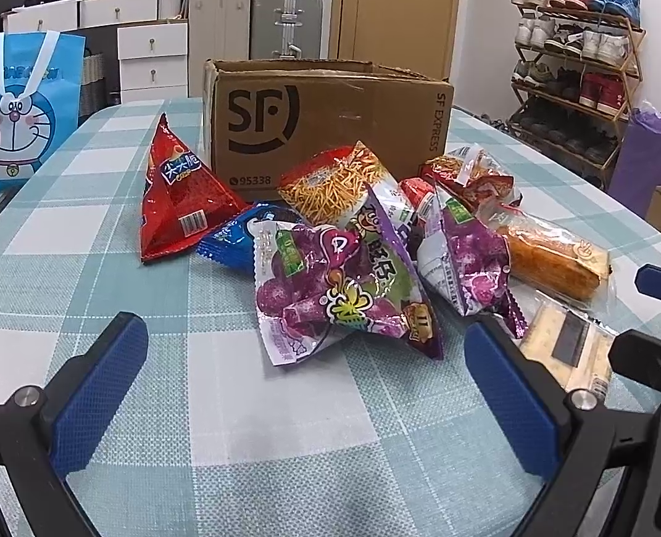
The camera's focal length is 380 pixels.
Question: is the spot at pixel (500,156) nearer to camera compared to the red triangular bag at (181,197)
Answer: Nope.

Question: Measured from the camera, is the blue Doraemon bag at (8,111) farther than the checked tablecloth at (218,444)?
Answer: Yep.

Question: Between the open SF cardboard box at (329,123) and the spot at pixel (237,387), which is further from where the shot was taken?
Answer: The open SF cardboard box at (329,123).

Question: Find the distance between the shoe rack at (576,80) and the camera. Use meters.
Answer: 1.347 meters.

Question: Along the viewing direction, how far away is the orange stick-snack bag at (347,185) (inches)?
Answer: 8.1 inches.

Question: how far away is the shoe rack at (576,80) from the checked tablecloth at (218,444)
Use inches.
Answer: 76.4 inches.

